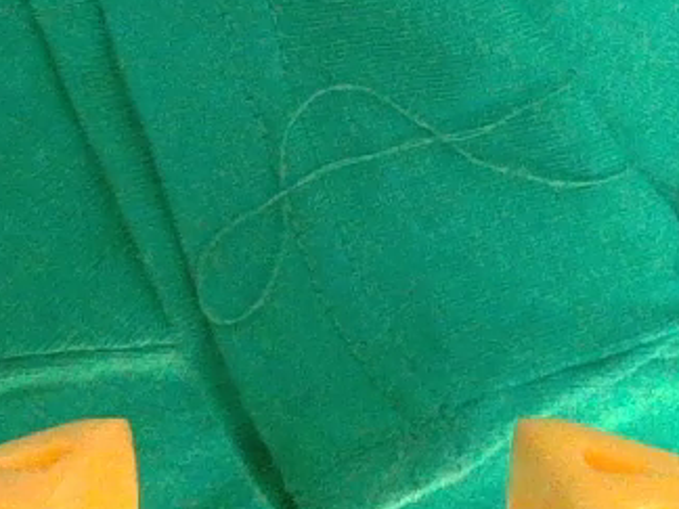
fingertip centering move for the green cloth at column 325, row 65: Right 0.0 cm / up 3.5 cm
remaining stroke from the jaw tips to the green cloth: 3.7 cm
